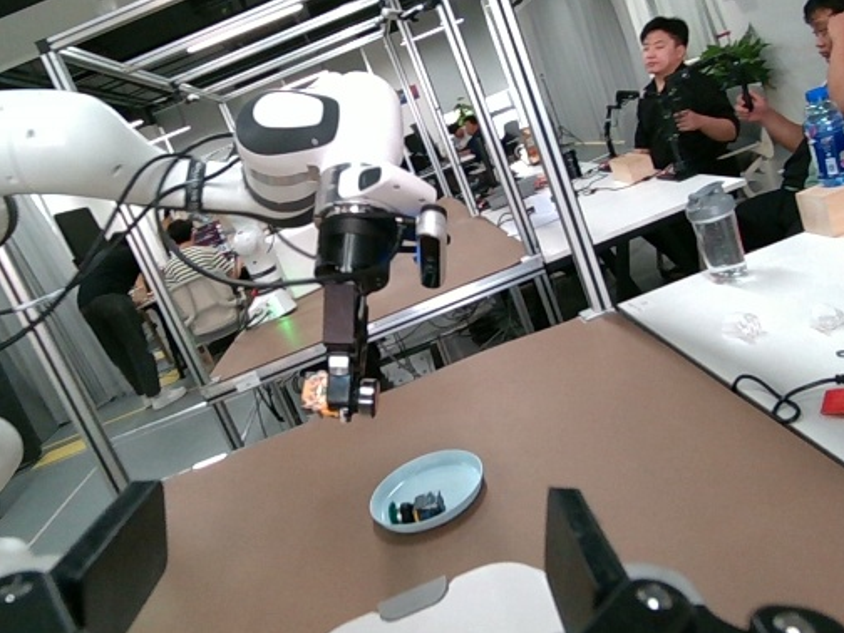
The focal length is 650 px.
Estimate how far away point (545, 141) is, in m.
1.358
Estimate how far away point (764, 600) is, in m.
0.601
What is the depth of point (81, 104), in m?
0.620
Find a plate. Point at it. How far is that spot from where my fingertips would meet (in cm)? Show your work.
Where the fingertips would meet: pixel (361, 499), depth ≈ 16.4 cm
Plate: pixel (451, 471), depth ≈ 100.8 cm
Forward = object depth − fingertip depth = 100.8 − 16.4 = 84.4 cm
Right of the fingertips ≈ 8.4 cm
Down from the fingertips ≈ 26.3 cm
Straight-line distance = √(forward² + right² + down²) = √(84.4² + 8.4² + 26.3²) = 88.8 cm
